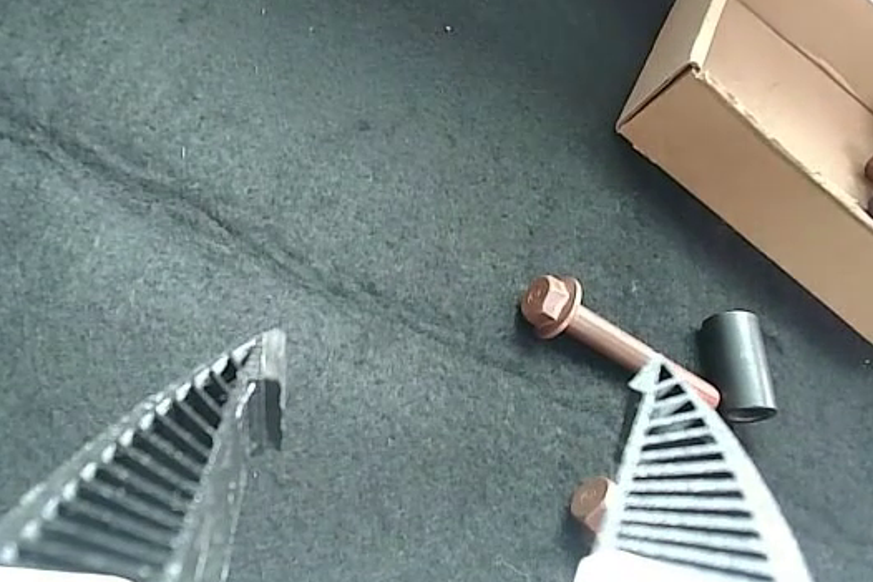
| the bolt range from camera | 275 mm |
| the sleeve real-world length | 43 mm |
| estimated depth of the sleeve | 292 mm |
